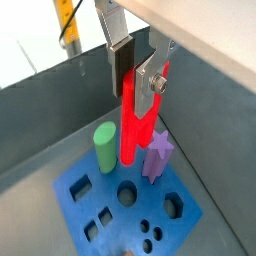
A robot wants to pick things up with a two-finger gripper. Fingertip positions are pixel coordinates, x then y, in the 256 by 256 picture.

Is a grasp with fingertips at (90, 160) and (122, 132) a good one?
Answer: Yes

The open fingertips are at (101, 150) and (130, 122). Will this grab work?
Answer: No

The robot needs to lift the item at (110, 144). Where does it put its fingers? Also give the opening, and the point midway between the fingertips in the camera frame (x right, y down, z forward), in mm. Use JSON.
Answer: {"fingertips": [[85, 162], [124, 128]], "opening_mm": 88, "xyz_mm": [-36, 23, 291]}

